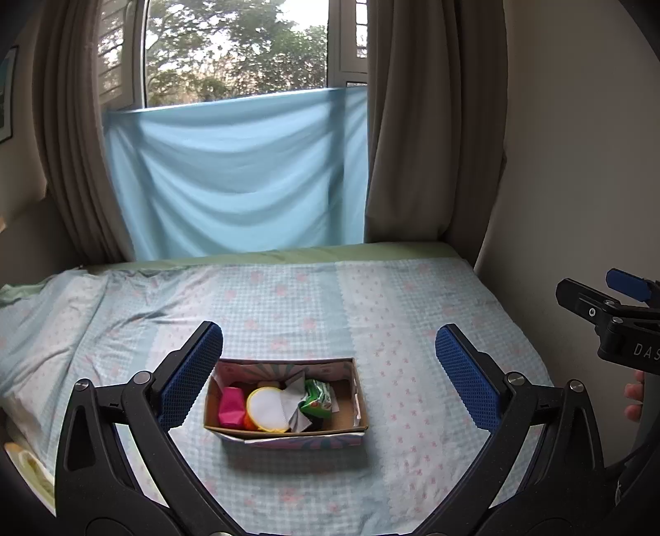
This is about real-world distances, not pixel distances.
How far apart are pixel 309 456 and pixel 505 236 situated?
3.463 feet

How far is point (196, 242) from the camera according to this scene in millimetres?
1188

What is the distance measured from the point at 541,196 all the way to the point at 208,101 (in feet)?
4.522

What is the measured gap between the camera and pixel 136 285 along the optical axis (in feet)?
2.655

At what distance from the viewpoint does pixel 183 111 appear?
841mm

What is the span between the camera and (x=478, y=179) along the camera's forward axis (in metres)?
0.914

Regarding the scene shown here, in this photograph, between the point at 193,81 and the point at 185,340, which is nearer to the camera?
the point at 185,340

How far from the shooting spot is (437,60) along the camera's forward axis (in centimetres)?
62.5

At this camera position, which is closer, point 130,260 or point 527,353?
point 527,353

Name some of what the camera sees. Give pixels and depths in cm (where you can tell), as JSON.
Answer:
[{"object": "box", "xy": [285, 437], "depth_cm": 36.8}, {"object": "bed", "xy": [433, 330]}]

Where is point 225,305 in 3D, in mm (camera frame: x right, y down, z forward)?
(-346, 173, 770)

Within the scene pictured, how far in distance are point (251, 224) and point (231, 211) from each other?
0.117 meters

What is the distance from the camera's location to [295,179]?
3.598 ft

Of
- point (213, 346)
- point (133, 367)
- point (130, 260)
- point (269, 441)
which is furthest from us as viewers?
point (130, 260)

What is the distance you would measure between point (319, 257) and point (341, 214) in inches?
13.10

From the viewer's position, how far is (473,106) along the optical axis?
76.2cm

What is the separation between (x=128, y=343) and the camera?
0.593m

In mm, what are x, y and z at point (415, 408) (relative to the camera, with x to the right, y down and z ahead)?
(200, 371, 497)
